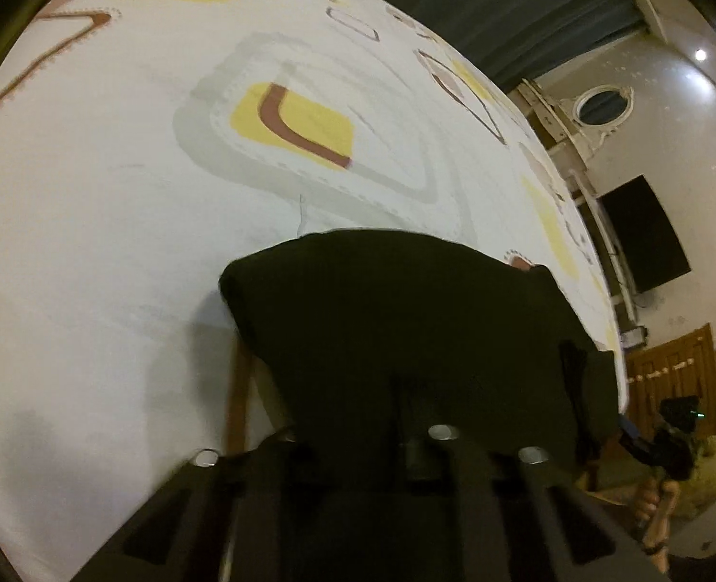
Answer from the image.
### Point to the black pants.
(x=413, y=328)

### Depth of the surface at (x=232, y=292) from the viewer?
98 millimetres

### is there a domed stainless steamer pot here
no

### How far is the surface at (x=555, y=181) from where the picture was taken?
862 millimetres

